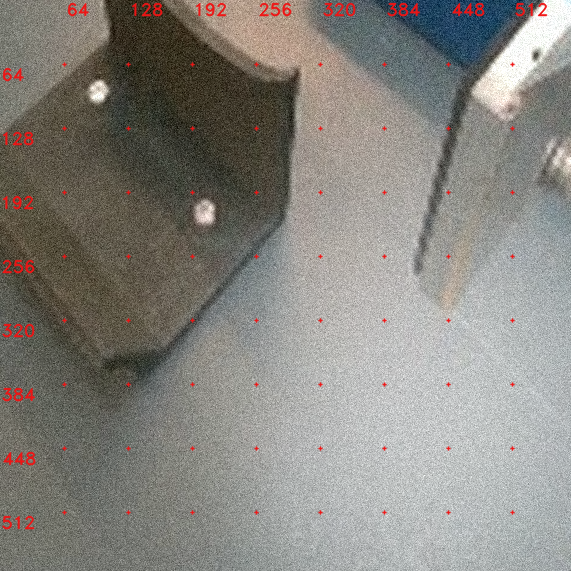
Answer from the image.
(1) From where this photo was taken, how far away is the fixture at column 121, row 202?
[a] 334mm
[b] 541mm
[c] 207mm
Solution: [a]
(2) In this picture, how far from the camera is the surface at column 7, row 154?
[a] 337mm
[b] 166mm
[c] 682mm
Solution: [a]
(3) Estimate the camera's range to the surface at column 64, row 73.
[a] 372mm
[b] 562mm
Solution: [a]
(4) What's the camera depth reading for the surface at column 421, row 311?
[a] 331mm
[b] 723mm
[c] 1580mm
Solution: [a]
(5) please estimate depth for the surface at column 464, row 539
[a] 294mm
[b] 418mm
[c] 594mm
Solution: [a]
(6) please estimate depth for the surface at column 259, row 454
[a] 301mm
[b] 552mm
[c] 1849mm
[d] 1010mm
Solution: [a]
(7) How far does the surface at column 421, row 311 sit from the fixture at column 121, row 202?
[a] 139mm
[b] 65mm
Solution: [a]
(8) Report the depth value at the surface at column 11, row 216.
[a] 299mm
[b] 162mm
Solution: [a]
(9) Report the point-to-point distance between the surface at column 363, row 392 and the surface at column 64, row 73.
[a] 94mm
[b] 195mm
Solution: [b]
